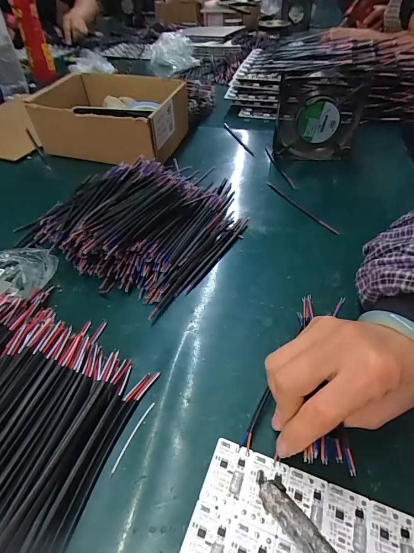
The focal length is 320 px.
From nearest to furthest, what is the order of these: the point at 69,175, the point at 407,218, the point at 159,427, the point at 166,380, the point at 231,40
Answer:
the point at 159,427
the point at 166,380
the point at 407,218
the point at 69,175
the point at 231,40

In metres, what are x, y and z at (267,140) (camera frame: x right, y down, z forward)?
(0.112, -0.249, 0.580)

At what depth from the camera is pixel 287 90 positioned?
0.46 metres

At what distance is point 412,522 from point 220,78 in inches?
38.99

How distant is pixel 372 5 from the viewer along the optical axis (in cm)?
100.4

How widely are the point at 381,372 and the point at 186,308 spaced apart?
0.610ft

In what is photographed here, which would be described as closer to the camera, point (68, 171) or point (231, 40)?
point (68, 171)

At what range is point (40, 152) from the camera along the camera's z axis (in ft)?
1.86

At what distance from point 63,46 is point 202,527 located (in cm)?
167.2

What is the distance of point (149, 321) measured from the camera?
1.012 ft

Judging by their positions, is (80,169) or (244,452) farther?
(80,169)

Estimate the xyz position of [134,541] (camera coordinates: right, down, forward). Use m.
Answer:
(-0.044, 0.162, 0.194)

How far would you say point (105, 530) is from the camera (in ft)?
0.65

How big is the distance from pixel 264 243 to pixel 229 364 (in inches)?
6.59

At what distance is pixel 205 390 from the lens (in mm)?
260

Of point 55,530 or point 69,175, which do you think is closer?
point 55,530

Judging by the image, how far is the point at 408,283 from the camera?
24.0 centimetres

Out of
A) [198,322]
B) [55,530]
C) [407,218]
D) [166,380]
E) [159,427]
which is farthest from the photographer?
[407,218]

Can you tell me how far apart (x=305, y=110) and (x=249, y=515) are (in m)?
0.49

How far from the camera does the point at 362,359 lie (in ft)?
0.59

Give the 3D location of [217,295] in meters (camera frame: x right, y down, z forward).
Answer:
(0.011, 0.020, 0.327)

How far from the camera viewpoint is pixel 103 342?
0.973 ft

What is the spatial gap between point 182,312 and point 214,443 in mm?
124
